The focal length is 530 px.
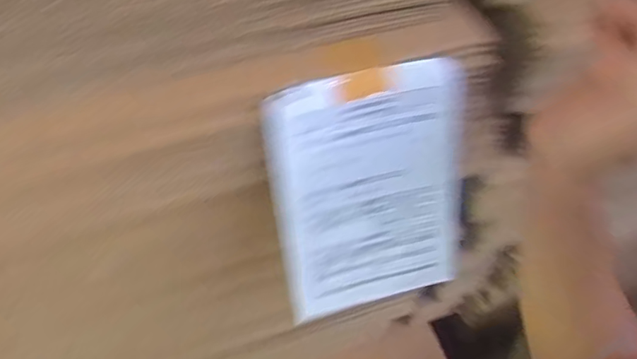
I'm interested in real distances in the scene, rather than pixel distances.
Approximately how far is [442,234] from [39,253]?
12.99 inches

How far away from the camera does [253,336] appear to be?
2.164 feet

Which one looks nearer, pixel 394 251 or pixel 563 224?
pixel 563 224

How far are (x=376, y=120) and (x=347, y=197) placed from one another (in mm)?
68

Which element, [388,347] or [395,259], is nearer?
[395,259]

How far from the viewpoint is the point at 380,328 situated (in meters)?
1.03

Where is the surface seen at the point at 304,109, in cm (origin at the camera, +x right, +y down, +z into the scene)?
(-1.0, -5.0, 37.7)

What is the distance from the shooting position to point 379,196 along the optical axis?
43.7 centimetres

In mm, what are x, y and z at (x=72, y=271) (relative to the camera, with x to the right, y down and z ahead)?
(-197, 73, 424)

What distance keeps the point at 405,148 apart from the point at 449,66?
7.1 centimetres

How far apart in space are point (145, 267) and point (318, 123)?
20.7 centimetres

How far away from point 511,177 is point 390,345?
0.55 metres

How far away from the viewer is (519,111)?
50.6cm

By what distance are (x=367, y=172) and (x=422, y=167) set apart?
50 mm

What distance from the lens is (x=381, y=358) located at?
1038 millimetres

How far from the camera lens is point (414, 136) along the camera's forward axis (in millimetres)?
424

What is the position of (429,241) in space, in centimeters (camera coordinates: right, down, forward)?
(9.9, 5.5, 47.3)

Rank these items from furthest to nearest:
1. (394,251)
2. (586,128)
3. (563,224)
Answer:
(394,251), (563,224), (586,128)

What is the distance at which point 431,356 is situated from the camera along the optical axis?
40.33 inches

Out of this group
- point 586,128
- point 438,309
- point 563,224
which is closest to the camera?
point 586,128

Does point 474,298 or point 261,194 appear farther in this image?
point 474,298

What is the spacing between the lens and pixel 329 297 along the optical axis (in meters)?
0.46

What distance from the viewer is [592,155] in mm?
336
